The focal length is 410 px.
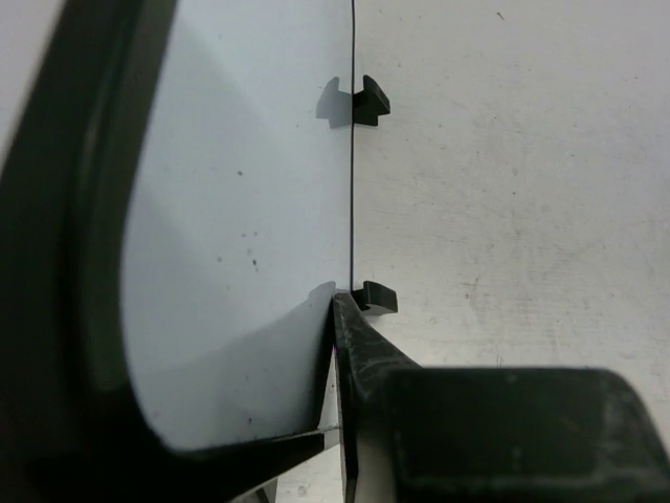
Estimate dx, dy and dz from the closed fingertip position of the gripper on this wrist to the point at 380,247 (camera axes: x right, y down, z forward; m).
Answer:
(0.041, -0.022, 0.123)

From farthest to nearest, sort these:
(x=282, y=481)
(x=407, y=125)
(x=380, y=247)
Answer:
(x=407, y=125), (x=380, y=247), (x=282, y=481)

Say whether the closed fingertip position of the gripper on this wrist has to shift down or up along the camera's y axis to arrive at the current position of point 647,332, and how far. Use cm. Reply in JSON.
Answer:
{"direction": "down", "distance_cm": 3.9}

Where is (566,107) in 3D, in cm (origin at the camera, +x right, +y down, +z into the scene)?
(21.6, -13.3, 36.5)

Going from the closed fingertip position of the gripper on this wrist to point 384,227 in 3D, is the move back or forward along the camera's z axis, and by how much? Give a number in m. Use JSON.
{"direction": "forward", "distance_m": 0.129}

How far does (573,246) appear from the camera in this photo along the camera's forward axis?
310 millimetres

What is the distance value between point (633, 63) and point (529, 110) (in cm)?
16.4

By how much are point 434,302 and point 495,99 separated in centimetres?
19.8

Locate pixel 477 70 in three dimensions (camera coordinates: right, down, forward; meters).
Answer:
(0.132, -0.162, 0.357)

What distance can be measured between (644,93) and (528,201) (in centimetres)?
21.2

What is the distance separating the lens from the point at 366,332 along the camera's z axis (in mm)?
102

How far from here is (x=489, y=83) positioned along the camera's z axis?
0.355m

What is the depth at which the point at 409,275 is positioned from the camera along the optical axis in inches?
10.63

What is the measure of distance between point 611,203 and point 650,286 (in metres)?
0.072

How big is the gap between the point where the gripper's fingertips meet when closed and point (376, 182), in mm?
161

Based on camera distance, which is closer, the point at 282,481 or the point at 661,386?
the point at 282,481

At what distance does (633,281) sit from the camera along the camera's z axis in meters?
0.310

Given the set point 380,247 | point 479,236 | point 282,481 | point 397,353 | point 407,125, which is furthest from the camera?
point 407,125

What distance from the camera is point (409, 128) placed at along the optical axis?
315mm

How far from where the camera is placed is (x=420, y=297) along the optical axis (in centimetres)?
26.6

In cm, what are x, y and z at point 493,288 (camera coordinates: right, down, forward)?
(11.4, 2.3, 28.1)

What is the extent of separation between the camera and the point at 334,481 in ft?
0.710

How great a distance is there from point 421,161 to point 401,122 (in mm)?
37

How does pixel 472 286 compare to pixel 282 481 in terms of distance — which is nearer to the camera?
pixel 282 481

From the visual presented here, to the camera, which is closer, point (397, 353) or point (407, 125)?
point (397, 353)

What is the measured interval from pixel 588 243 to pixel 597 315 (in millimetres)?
58

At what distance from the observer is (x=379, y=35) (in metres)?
0.346
